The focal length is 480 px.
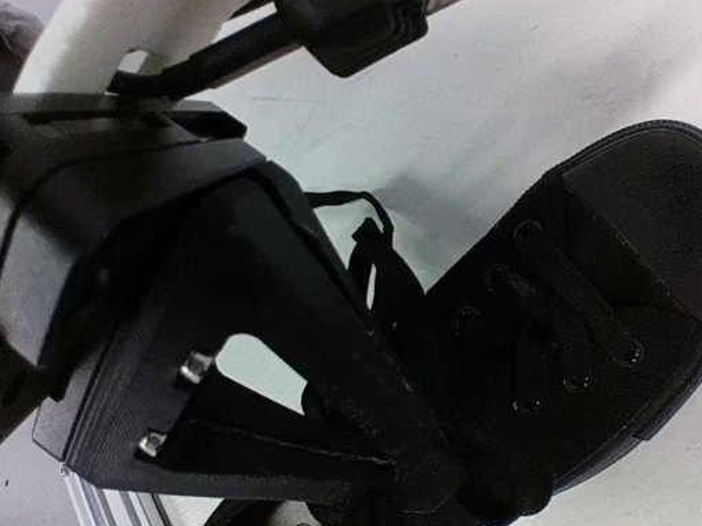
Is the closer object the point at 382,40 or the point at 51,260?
the point at 51,260

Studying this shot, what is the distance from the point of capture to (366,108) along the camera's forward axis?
0.24m

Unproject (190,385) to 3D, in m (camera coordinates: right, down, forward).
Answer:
(-0.026, 0.020, 0.073)

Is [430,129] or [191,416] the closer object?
[191,416]

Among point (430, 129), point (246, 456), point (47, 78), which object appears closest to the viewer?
point (47, 78)

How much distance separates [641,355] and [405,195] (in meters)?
0.13

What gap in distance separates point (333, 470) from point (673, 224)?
4.40 inches

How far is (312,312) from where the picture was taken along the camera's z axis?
0.233ft

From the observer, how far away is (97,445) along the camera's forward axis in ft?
0.24

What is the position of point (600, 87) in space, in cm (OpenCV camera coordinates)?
(10.6, -7.6, 17.5)

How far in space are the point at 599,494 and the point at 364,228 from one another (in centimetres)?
14.3

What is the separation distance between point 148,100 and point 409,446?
0.269 ft

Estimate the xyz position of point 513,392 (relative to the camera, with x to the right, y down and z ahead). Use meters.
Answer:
(0.046, 0.037, 0.127)

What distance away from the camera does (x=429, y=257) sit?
200 mm

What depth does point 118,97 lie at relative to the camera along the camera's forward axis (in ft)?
0.24

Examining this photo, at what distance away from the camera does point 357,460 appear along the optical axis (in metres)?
0.10

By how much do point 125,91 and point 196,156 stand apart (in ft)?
0.07

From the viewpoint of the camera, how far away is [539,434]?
0.13m

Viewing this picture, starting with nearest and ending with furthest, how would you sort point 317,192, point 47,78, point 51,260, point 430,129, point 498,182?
1. point 51,260
2. point 47,78
3. point 498,182
4. point 430,129
5. point 317,192

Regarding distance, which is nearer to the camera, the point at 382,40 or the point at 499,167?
the point at 382,40

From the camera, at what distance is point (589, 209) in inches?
5.00

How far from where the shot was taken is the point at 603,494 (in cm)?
14.2

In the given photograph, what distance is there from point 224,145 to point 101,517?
305mm
